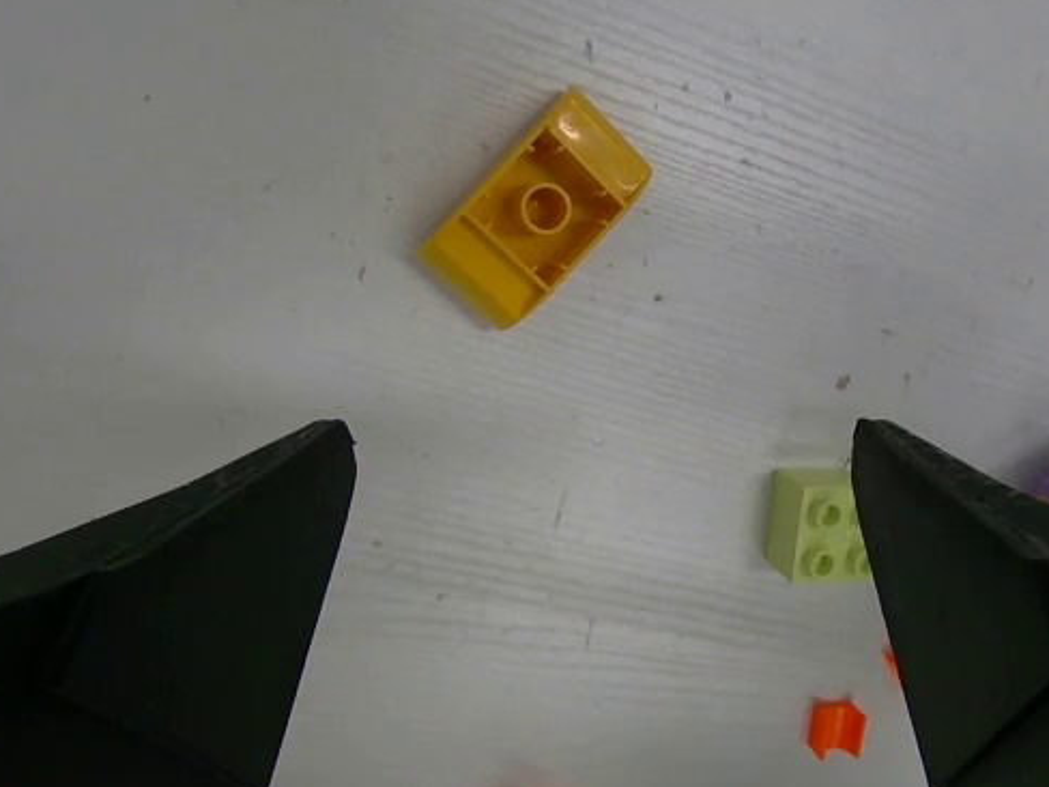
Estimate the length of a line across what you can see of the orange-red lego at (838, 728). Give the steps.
Real size: about 1.9 cm
Endpoints: (809, 728), (865, 728)
Size in pixels = 865 - 809 = 56 px
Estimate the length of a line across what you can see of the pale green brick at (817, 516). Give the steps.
Real size: about 3.4 cm
Endpoints: (817, 469), (817, 581)
Size in pixels = 581 - 469 = 112 px
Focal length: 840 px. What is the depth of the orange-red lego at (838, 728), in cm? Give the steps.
Depth = focal length * real size / size in pixels = 840 * 1.9 / 56 = 28.5 cm
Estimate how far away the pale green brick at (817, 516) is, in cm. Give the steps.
Depth = focal length * real size / size in pixels = 840 * 3.4 / 112 = 25.5 cm
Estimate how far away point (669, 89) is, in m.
0.243
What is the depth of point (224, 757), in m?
0.105
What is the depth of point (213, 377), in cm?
21.8
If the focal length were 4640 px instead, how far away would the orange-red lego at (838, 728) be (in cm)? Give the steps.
Depth = focal length * real size / size in pixels = 4640 * 1.9 / 56 = 157.4 cm
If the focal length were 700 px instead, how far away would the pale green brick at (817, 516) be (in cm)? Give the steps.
Depth = focal length * real size / size in pixels = 700 * 3.4 / 112 = 21.2 cm
